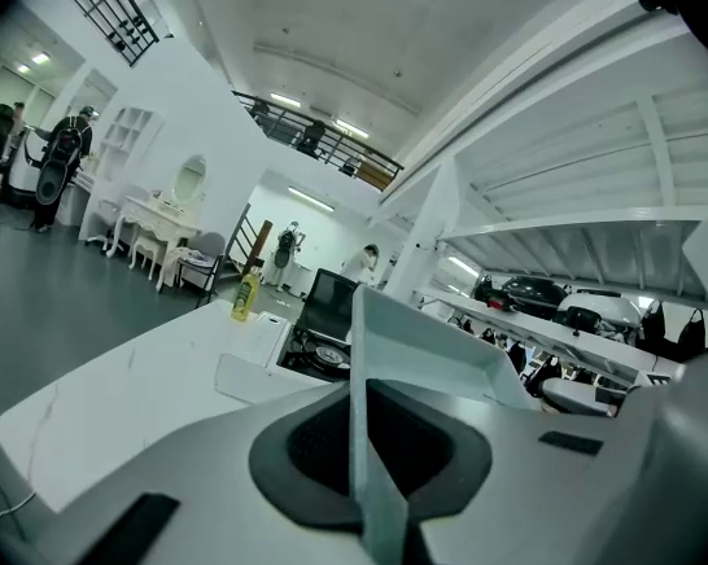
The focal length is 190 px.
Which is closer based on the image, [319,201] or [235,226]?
[235,226]

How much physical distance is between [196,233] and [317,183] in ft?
8.622

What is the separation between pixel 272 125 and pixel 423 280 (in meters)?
4.515

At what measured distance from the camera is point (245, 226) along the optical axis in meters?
3.737

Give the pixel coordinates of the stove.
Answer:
[318,347]

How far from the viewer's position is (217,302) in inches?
23.81

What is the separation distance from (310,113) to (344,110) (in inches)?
38.45

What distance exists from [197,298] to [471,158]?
128.53 inches

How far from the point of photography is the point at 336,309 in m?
1.752

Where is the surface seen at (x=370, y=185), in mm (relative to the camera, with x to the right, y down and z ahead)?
(341, -2075, 3959)

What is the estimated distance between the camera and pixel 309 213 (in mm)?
4499

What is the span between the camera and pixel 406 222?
163.60 inches

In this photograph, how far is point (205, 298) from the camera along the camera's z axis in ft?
6.739

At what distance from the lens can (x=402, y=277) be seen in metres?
1.469

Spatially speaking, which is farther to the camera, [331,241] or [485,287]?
[331,241]

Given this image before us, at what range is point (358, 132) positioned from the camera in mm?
4904

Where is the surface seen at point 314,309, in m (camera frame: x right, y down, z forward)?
(-0.360, 0.241, 1.749)

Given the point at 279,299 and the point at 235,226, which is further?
the point at 279,299
